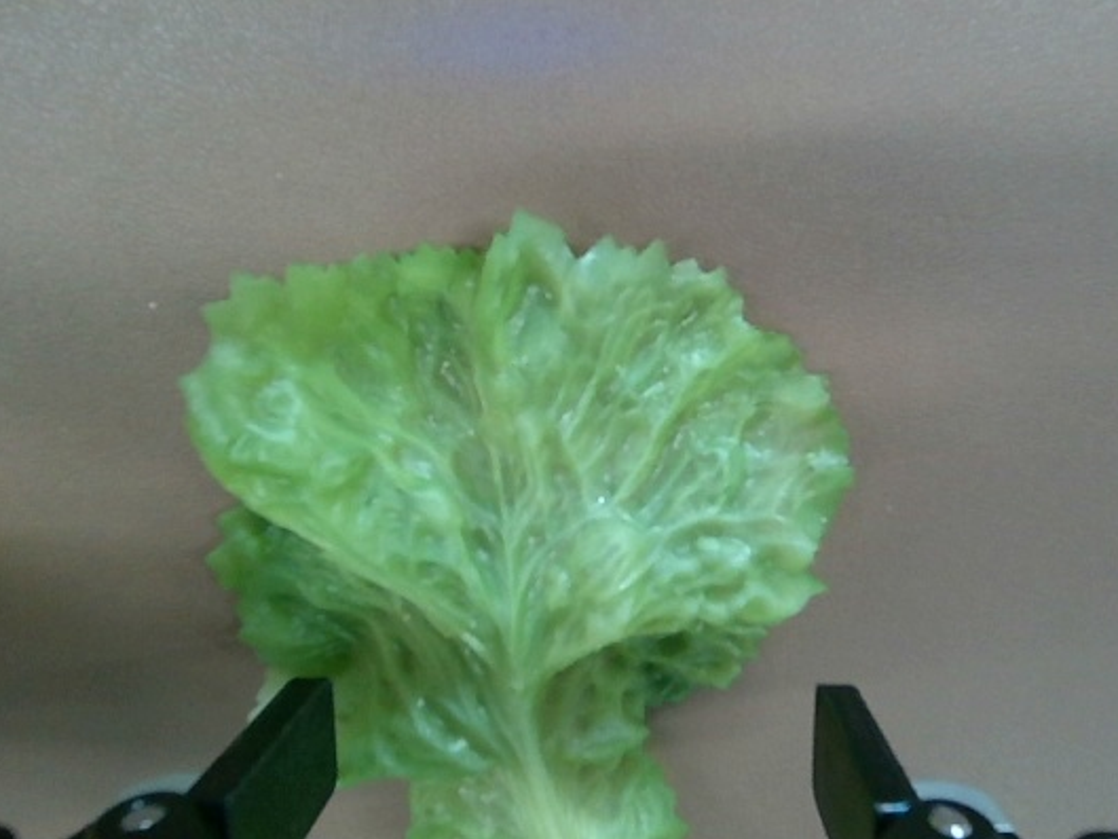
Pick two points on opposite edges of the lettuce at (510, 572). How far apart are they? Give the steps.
True span ≈ 11.3 cm
Opposite edges: (242, 617), (828, 521)
Apparent span = √((828 − 242)² + (617 − 521)²) = 594 px
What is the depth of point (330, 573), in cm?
15.5
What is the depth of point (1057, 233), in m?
0.153
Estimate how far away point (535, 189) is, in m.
0.139
